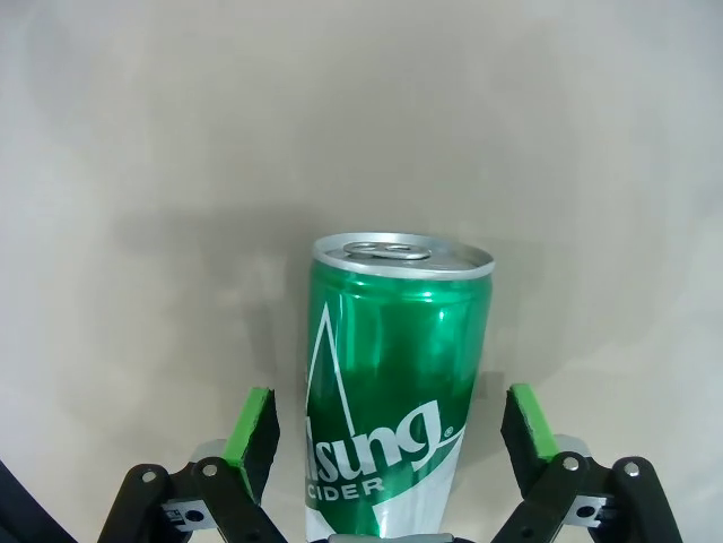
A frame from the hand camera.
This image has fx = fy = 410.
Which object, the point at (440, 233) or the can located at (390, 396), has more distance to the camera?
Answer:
the point at (440, 233)
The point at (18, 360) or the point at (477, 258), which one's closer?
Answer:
the point at (477, 258)
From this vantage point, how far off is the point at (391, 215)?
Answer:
about 13.5 cm
